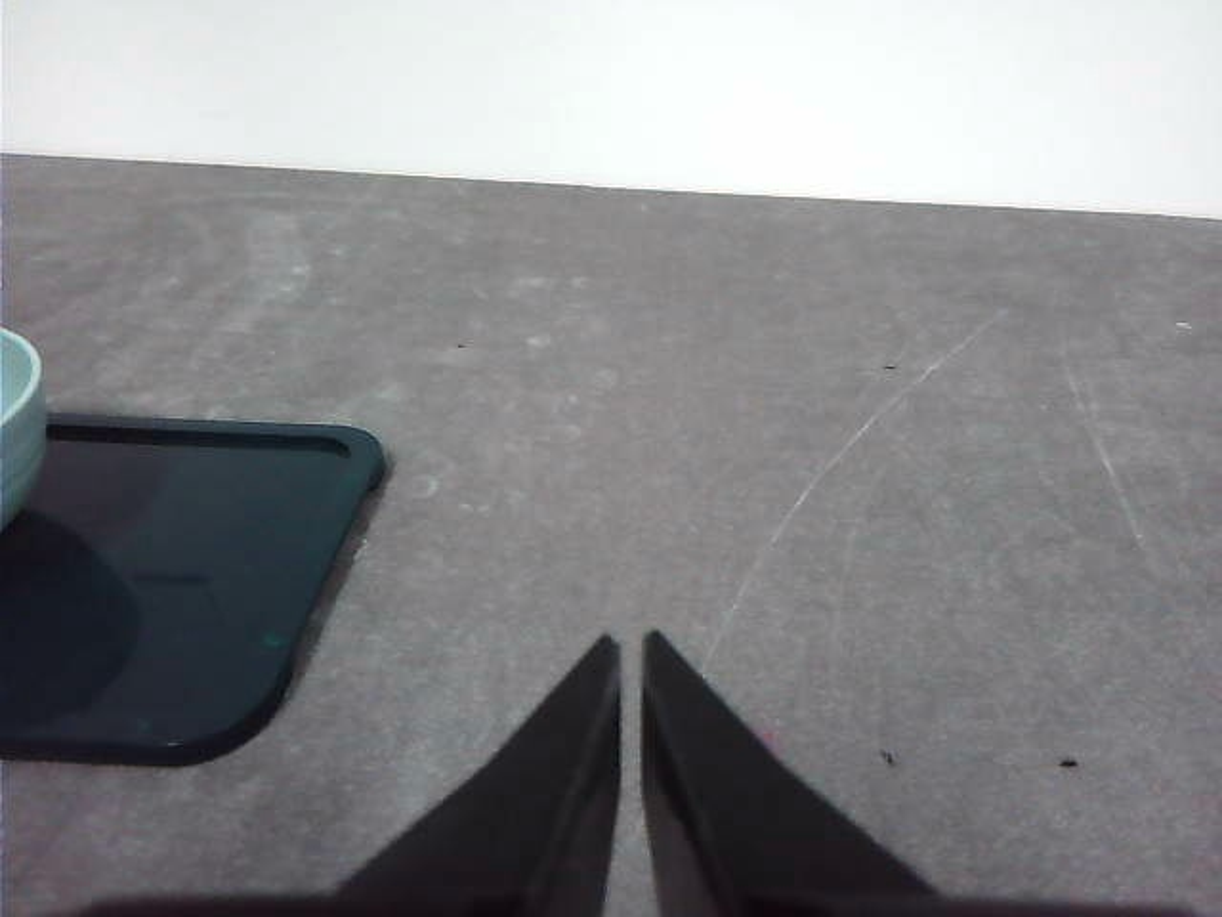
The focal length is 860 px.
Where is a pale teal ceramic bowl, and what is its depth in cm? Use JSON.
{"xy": [23, 409], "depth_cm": 27.0}
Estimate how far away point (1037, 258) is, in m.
0.595
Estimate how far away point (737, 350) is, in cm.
45.8
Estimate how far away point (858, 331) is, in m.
0.485
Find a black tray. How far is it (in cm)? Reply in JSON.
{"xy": [167, 554], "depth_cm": 29.9}
